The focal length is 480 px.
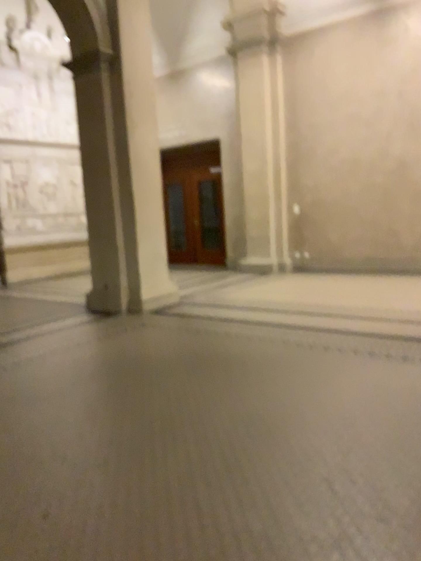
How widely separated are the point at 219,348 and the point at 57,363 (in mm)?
1351

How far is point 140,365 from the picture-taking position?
371cm

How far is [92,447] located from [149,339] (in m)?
2.05

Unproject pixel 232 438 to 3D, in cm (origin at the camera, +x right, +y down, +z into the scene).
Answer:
(12, 84, 244)

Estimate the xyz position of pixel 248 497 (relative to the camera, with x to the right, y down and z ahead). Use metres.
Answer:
(0.15, 0.90, 1.92)

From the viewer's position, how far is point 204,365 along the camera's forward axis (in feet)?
11.9

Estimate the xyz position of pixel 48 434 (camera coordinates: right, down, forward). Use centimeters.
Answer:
(-89, 88, 263)

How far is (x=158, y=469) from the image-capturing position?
2184mm

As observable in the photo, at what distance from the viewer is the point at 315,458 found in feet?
7.21

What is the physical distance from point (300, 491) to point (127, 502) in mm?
710

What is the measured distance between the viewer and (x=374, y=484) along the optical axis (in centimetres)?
197

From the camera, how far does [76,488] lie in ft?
6.79

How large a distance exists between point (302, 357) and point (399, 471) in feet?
5.34

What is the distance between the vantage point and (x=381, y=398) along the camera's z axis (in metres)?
2.81

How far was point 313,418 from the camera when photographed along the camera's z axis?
103 inches

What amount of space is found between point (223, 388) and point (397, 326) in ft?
6.52

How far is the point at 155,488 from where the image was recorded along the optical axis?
2027 millimetres
